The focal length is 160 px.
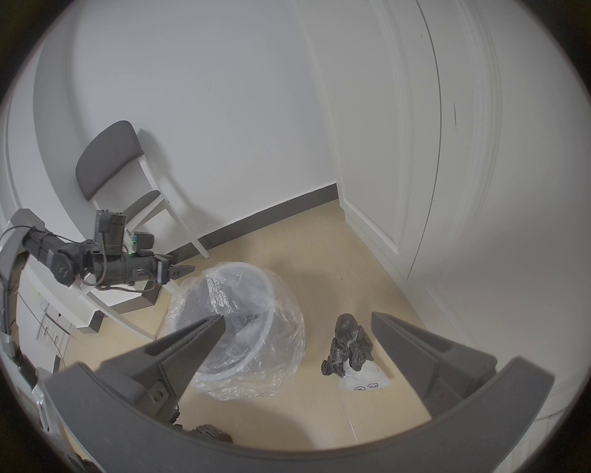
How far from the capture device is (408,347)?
0.177 feet

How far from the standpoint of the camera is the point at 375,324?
0.08 m

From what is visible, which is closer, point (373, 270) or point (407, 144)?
point (407, 144)

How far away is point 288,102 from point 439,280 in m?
0.76

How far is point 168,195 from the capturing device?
0.63m

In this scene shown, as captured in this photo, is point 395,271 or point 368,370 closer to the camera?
point 368,370

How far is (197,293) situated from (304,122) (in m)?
0.73

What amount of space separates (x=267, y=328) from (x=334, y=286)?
325mm

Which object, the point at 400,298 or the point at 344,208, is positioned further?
the point at 344,208

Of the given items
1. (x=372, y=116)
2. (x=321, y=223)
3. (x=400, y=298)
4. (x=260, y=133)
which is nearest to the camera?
(x=372, y=116)

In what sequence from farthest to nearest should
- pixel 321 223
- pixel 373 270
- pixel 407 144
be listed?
1. pixel 321 223
2. pixel 373 270
3. pixel 407 144

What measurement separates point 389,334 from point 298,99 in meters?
0.77

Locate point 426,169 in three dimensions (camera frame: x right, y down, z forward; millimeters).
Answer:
(188, -97, 179)

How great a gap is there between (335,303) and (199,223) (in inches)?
29.26

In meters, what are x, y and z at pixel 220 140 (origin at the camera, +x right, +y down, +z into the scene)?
(-0.313, -0.399, 0.562)

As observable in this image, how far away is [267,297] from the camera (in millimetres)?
253

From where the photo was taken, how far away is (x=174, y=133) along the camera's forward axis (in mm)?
485

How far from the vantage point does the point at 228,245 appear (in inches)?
32.75

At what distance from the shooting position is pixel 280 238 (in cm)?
74.6

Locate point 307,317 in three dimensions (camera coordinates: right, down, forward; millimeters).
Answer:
(34, 235, 436)

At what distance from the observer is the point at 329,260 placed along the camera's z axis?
569 millimetres

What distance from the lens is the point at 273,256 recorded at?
665 millimetres

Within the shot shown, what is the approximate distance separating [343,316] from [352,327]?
0.090ft
